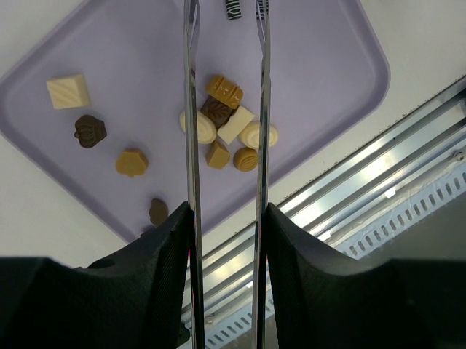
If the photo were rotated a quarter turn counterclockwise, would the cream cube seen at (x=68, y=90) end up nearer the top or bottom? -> bottom
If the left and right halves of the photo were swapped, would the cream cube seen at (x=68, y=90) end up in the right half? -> yes
